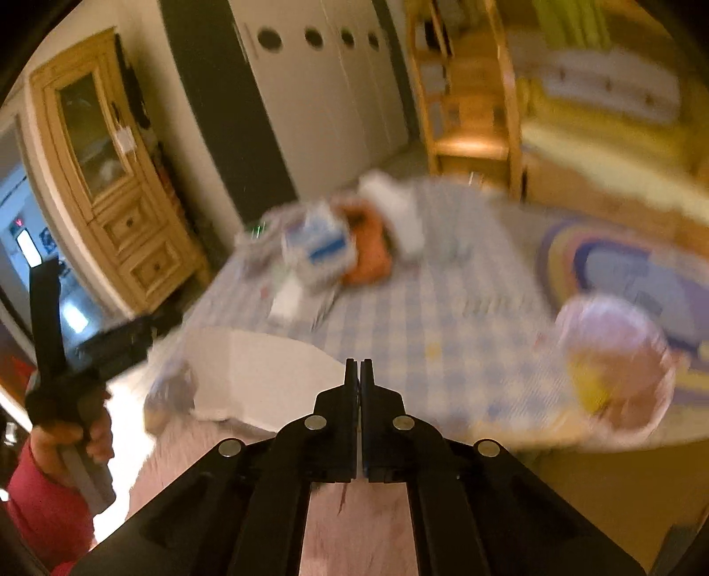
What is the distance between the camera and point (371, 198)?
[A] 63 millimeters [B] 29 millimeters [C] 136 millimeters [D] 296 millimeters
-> D
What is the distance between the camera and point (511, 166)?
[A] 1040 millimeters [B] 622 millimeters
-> A
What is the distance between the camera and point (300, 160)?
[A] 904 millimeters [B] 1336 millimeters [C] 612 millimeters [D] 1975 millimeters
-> B
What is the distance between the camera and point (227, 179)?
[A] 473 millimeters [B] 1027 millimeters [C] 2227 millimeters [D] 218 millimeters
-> B
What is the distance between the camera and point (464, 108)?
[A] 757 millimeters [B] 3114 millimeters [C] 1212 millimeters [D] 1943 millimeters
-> C
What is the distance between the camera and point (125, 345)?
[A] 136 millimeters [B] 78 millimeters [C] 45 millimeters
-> A
